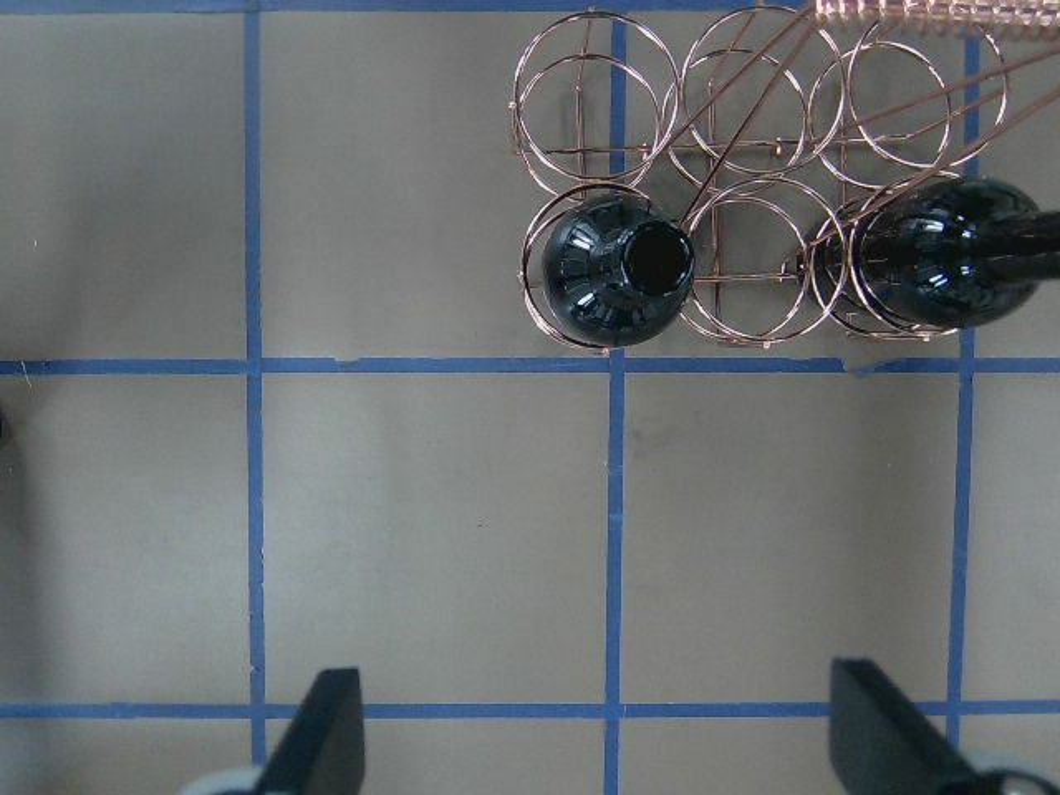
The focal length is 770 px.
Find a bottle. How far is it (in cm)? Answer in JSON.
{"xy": [616, 260], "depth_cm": 26.9}
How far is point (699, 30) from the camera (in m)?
0.504
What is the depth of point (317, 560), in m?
0.522
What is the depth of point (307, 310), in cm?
51.1
